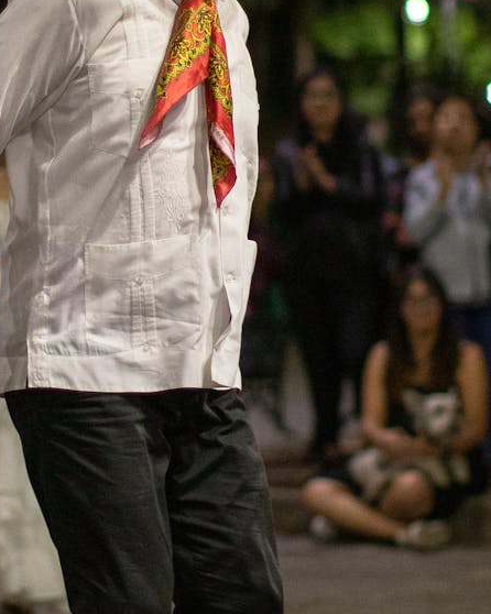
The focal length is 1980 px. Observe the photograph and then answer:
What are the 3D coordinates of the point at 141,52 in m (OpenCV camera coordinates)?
(-0.21, -0.50, 3.90)

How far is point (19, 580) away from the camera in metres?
6.92

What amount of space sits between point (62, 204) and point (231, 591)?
2.72ft

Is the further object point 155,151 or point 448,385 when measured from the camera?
point 448,385

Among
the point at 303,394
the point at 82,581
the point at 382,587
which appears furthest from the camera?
the point at 303,394

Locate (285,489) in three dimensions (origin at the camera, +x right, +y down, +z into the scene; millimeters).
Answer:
(208, 942, 10274)

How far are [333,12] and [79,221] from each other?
25.0 meters

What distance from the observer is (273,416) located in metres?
12.4

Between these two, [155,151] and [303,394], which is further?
[303,394]

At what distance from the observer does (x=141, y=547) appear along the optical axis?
3.77 meters

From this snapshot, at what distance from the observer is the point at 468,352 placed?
9547 millimetres

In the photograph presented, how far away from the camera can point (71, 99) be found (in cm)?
385

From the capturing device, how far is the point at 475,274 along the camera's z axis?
33.5 ft

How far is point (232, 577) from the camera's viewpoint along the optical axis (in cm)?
389

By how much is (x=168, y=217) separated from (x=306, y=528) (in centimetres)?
617

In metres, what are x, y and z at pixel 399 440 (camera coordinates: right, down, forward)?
(0.73, 0.64, 9.48)

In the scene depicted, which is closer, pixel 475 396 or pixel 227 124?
pixel 227 124

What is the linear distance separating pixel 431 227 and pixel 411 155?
3.94 ft

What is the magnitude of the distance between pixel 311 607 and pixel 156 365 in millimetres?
4087

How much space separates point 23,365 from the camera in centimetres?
384

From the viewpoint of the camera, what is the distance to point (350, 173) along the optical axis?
34.8ft

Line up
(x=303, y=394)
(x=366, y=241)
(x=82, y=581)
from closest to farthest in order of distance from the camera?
1. (x=82, y=581)
2. (x=366, y=241)
3. (x=303, y=394)

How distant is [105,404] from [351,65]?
61.8ft
